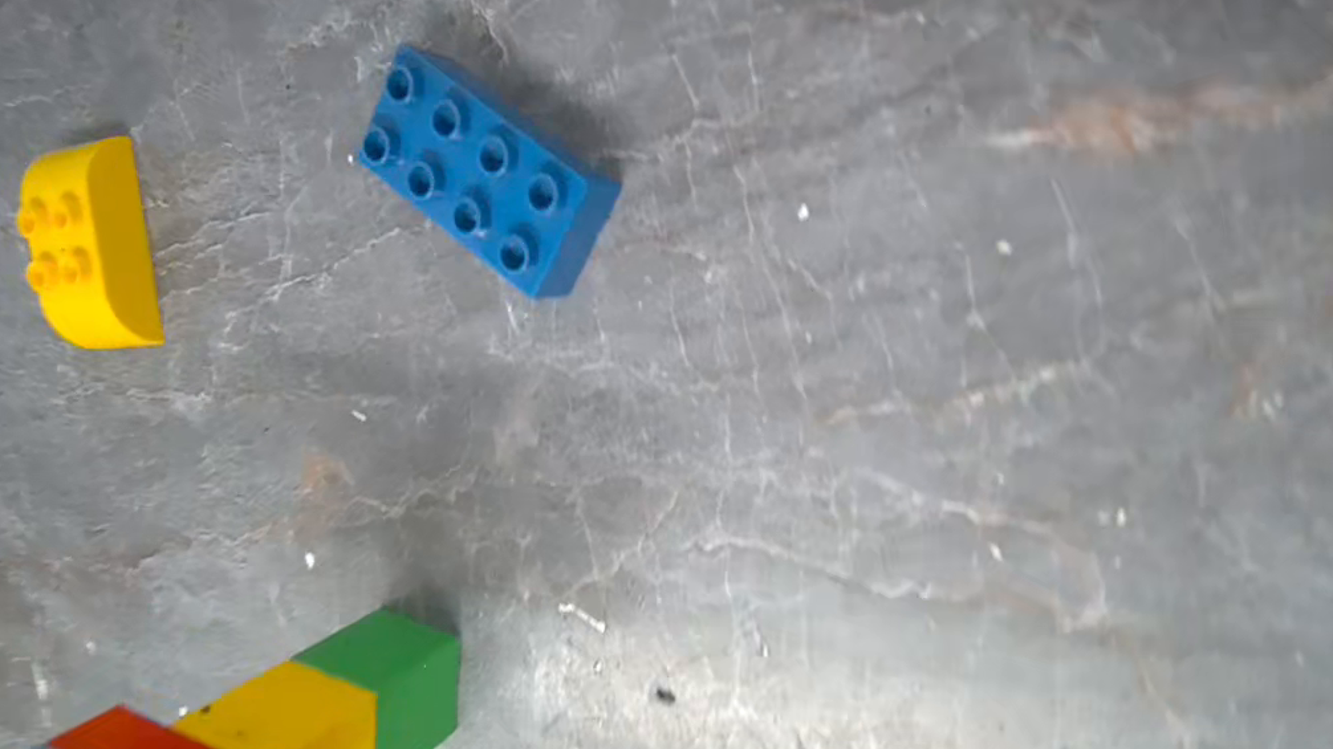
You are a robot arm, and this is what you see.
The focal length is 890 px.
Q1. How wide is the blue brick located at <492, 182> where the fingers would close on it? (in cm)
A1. 3.3 cm

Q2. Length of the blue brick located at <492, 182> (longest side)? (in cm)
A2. 6.7 cm

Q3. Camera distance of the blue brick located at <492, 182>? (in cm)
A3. 22.5 cm

